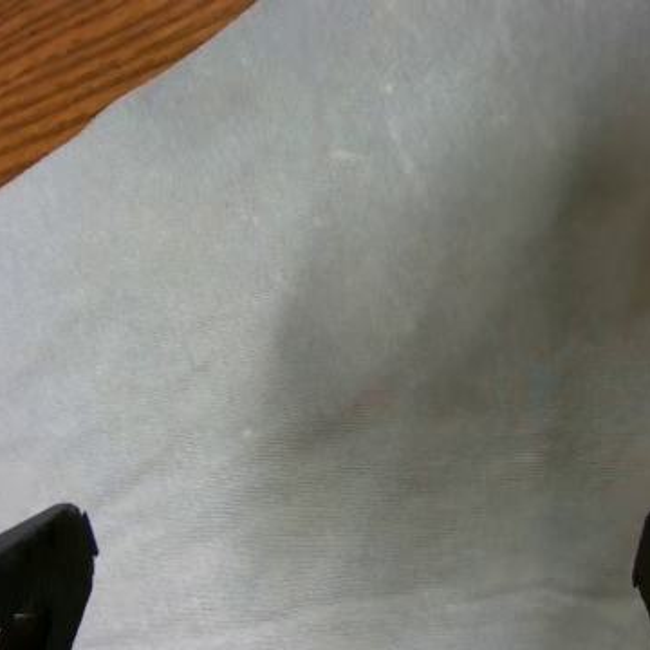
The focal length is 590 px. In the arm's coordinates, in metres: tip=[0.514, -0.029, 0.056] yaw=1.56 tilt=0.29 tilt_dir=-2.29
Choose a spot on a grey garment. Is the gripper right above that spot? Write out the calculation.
Grey garment: at (399, 313)
Going straight down, the gripper lands at: (416, 405)
Offset right in the image ~ -0.005 m
Offset up in the image ~ 0.024 m
Image right, in the arm's axes = (cos(yaw), sin(yaw)) = (cos(1.56), sin(1.56)) = (0.011, 1.000)
Image up, in the arm's axes = (-sin(yaw), cos(yaw)) = (-1.000, 0.011)
Move = offset right * image right + offset up * image up = -0.005 * (0.011, 1.000) + 0.024 * (-1.000, 0.011) = (-0.024, -0.005) m
New position = tip + move = (0.514, -0.029) + (-0.024, -0.005) = (0.490, -0.034) m
Distance to move = sqrt((-0.024)**2 + (-0.005)**2) = 0.025 m
Lined up (within 0.02 m)? 0.025 >= 0.02, so no
